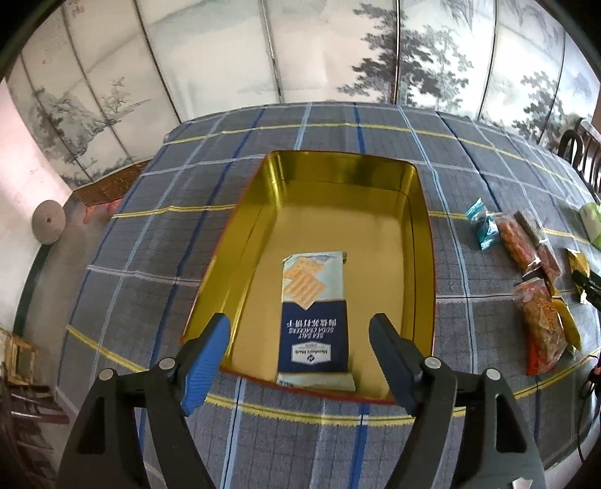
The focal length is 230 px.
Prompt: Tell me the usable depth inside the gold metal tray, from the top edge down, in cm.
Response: 4.5 cm.

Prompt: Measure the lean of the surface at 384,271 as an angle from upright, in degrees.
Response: 89 degrees.

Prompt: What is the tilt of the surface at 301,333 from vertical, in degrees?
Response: 87 degrees.

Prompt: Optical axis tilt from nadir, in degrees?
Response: 35 degrees.

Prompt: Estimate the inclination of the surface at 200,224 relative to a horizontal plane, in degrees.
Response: 0 degrees.

